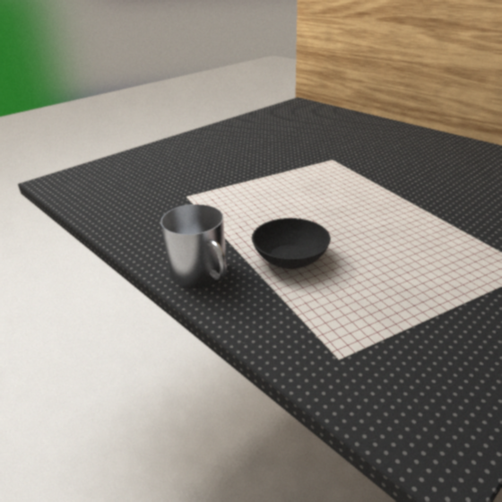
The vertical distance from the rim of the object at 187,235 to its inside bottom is 90 millimeters.
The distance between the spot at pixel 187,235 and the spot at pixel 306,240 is 231 millimeters.
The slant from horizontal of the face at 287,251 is 1°.
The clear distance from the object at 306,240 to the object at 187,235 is 44 millimeters.
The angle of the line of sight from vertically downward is 57°.
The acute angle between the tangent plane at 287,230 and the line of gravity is 34°.
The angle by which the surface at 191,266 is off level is 89°.
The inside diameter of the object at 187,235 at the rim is 93 millimeters.
